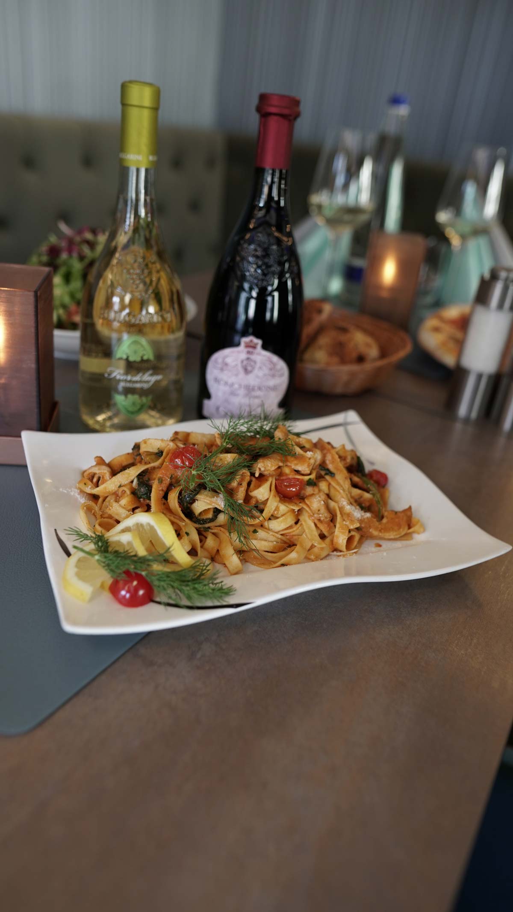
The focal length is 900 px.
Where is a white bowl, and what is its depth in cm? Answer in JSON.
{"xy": [72, 337], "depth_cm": 87.1}
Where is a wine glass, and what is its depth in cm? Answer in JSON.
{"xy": [343, 188], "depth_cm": 115.1}
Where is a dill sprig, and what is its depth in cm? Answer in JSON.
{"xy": [157, 572], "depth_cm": 54.9}
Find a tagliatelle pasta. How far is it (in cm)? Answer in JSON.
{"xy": [247, 495], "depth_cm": 63.2}
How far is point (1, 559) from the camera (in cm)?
59.3
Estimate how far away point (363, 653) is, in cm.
56.6
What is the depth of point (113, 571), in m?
0.542
